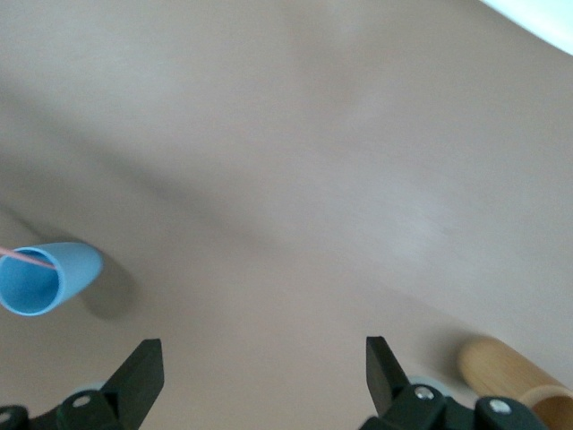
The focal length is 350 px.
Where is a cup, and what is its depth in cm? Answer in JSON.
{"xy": [49, 279], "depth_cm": 44.3}
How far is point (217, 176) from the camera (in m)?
0.469
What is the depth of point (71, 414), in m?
0.097
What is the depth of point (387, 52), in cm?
45.0
